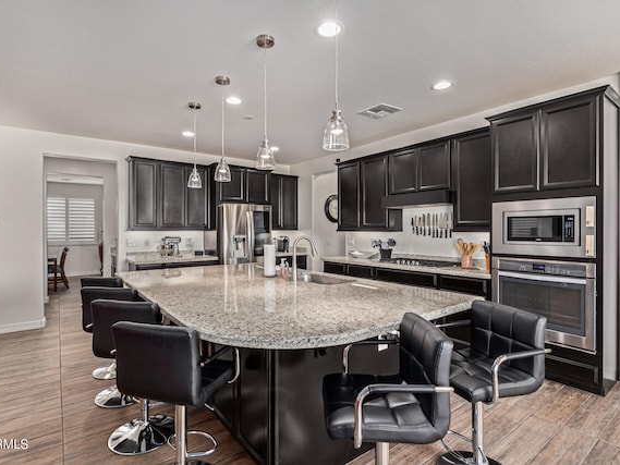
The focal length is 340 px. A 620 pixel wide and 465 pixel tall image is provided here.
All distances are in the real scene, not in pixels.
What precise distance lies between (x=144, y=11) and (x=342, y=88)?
1.79m

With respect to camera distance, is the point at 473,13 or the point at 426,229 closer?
the point at 473,13

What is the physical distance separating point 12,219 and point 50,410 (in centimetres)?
317

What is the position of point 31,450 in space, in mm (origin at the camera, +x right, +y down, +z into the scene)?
(-1700, 1327, 2014)

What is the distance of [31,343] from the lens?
3943 mm

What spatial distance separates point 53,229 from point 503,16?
10.3 meters

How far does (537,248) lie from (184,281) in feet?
10.1

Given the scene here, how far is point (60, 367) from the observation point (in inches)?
128

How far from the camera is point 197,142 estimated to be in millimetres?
5188

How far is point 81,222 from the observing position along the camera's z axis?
9.05m

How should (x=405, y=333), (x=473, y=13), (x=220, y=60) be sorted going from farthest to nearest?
(x=220, y=60) → (x=473, y=13) → (x=405, y=333)

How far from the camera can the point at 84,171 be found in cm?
656

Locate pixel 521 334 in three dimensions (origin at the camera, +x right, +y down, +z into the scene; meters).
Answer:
(1.03, 0.50, 1.68)

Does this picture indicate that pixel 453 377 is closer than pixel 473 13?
Yes

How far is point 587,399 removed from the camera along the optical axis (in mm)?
2708

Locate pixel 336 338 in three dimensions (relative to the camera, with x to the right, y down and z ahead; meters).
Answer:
(0.10, 0.43, 1.37)

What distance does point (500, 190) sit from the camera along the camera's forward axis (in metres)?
3.30

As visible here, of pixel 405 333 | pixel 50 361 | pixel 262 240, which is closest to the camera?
pixel 405 333

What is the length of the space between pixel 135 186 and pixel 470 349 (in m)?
4.83

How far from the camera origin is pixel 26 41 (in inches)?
91.9

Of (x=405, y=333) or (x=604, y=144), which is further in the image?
(x=604, y=144)

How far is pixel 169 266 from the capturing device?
199 inches

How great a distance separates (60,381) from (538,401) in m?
4.01
